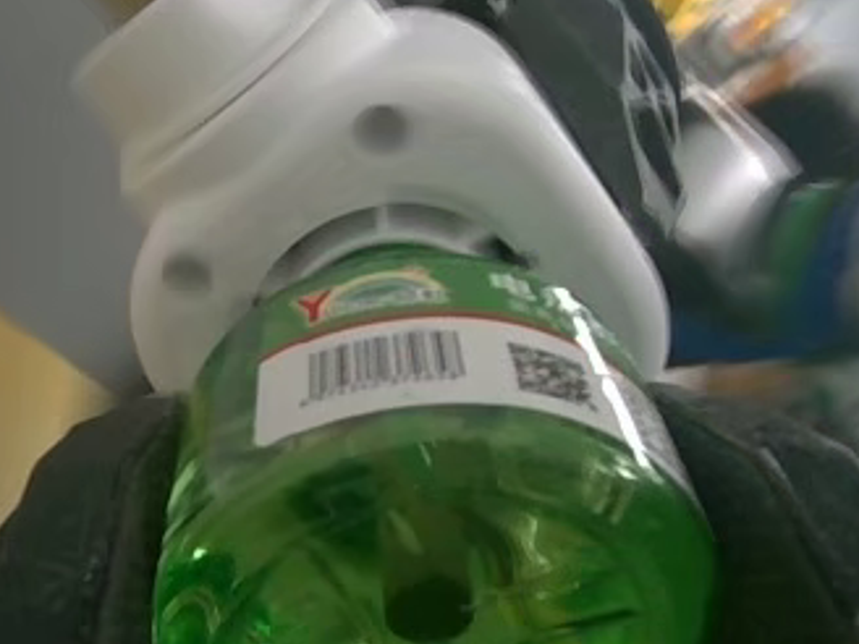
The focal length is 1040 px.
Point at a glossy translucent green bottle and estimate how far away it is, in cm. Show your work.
Pixel: (438, 579)
Endpoints: (173, 491), (712, 587)
Apparent size = sqrt((712 - 173)**2 + (587 - 491)**2) = 547 px
Real size ~ 4.1 cm
Depth = focal length * real size / apparent size = 1040 * 4.1 / 547 = 7.8 cm
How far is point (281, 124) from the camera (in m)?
0.108
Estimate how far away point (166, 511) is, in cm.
8.2
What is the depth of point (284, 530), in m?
0.073
